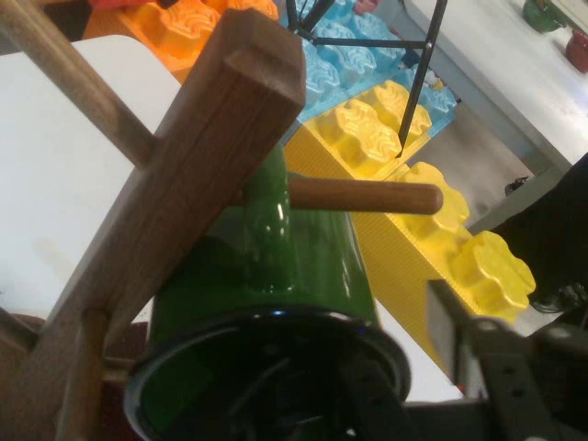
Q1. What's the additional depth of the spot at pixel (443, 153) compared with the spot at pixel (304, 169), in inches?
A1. 43.0 in.

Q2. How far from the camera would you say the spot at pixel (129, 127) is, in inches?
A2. 5.5 in.

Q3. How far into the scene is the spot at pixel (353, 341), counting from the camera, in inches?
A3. 5.5 in.

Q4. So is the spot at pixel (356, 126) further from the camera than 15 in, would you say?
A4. Yes.

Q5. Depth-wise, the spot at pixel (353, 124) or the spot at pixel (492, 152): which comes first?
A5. The spot at pixel (353, 124).

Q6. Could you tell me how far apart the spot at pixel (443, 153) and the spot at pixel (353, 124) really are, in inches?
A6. 46.9 in.

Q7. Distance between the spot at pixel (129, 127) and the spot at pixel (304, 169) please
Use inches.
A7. 28.5 in.

